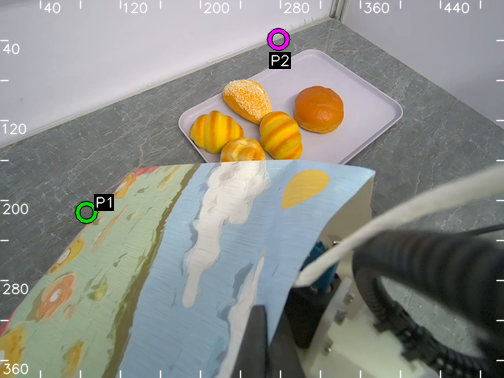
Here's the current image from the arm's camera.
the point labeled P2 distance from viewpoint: 23.3 in
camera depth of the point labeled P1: 14.3 in
